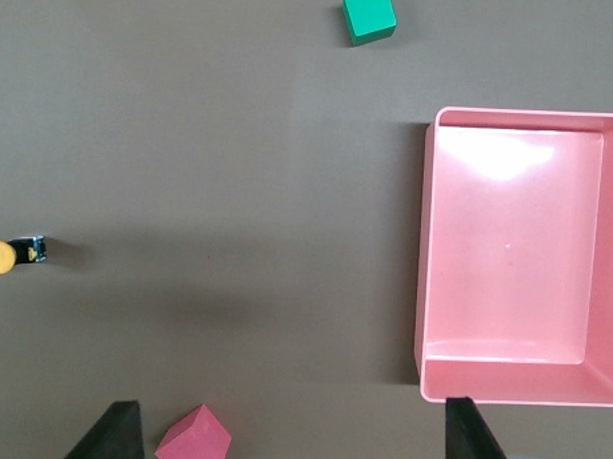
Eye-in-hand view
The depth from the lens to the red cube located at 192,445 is 61.7 centimetres.
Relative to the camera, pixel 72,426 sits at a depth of 69.4 centimetres.
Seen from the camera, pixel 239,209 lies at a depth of 64.7 centimetres.
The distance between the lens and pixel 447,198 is 63.5 centimetres.
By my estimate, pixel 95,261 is 66.4 centimetres from the camera.
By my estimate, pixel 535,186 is 62.7 centimetres from the camera.
